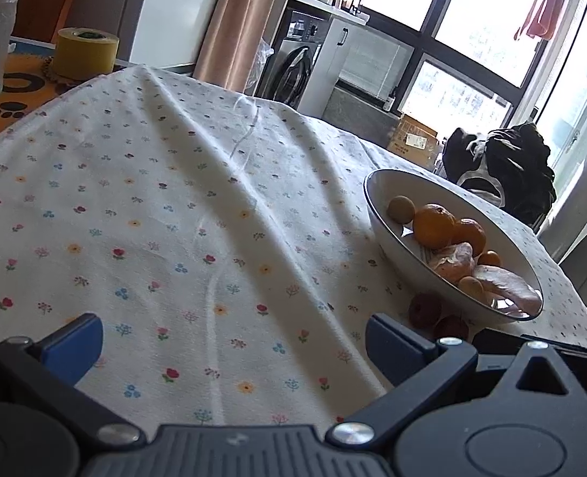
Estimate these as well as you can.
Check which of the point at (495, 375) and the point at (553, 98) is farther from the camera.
point at (553, 98)
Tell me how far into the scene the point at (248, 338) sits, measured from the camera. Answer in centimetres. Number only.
21.1
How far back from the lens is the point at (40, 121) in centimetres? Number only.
27.4
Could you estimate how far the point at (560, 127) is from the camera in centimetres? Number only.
169.0
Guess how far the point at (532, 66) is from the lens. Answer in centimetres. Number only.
225.1
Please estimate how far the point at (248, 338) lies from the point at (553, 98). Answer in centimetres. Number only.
237.7
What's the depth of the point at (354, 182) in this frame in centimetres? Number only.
43.7
